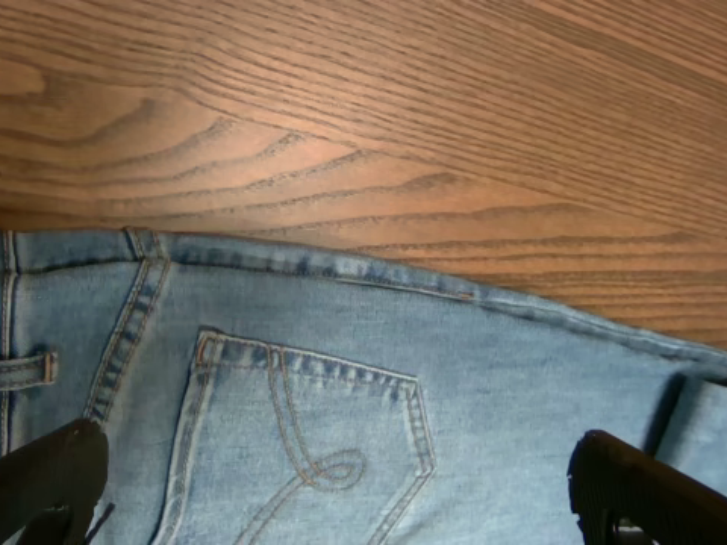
How far does the spot at pixel [388, 338] lie from the point of view of this shot?
A) 12.4 cm
B) 5.9 cm
C) 25.8 cm
D) 2.8 cm
C) 25.8 cm
What distance is the spot at pixel [76, 59] from the camera at?
A) 7.7 cm
B) 18.5 cm
C) 28.7 cm
D) 11.9 cm
B) 18.5 cm
Checking: how far is the spot at pixel [417, 37] from my camera right now?
A) 23.5 cm
B) 13.1 cm
A) 23.5 cm
How much farther off is the spot at pixel [589, 105] than the spot at pixel [271, 451]?
A) 2.0 cm
B) 3.7 cm
C) 6.9 cm
B) 3.7 cm
Please give distance of the spot at pixel [373, 394] from the spot at pixel [556, 482].
A) 10.8 cm
B) 15.6 cm
B) 15.6 cm
Please verify whether the lens is less than 11 cm from the spot at pixel [373, 394].
A) No
B) Yes
A) No
